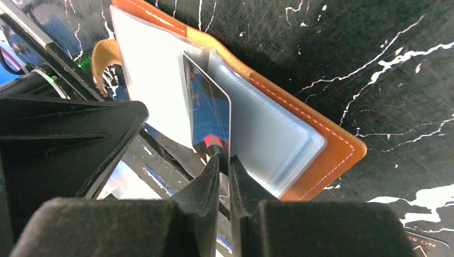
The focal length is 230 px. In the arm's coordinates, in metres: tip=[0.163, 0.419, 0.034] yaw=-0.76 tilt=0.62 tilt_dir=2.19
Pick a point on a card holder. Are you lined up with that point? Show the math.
Card holder: pixel (342, 152)
Going straight down, the gripper lands at: (239, 143)
Gap right in the image ≈ 0.060 m
Gap up in the image ≈ 0.036 m, ignoring height (the point only appears below the landing spot because of the viewpoint)
Image right, in the arm's axes = (cos(yaw), sin(yaw)) = (cos(-0.76), sin(-0.76)) = (0.725, -0.689)
Image up, in the arm's axes = (-sin(yaw), cos(yaw)) = (0.689, 0.725)
Move = gap right × image right + gap up × image up = 0.060 × (0.725, -0.689) + 0.036 × (0.689, 0.725) = (0.068, -0.015) m
Target = tip + move = (0.163, 0.419) + (0.068, -0.015) = (0.231, 0.404) m
Distance to move = √(0.068² + (-0.015)²) = 0.070 m
Lined up (within 0.02 m)? 0.070 ≥ 0.02, so no
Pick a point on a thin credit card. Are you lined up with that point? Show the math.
Thin credit card: pixel (209, 100)
Going straight down, the gripper lands at: (239, 143)
Gap right in the image ≈ -0.015 m
Gap up in the image ≈ 0.039 m
Image right, in the arm's axes = (cos(yaw), sin(yaw)) = (cos(-0.76), sin(-0.76)) = (0.725, -0.689)
Image up, in the arm's axes = (-sin(yaw), cos(yaw)) = (0.689, 0.725)
Move = gap right × image right + gap up × image up = -0.015 × (0.725, -0.689) + 0.039 × (0.689, 0.725) = (0.016, 0.039) m
Target = tip + move = (0.163, 0.419) + (0.016, 0.039) = (0.179, 0.458) m
Distance to move = √(0.016² + 0.039²) = 0.042 m
Lined up (within 0.02 m)? 0.042 ≥ 0.02, so no
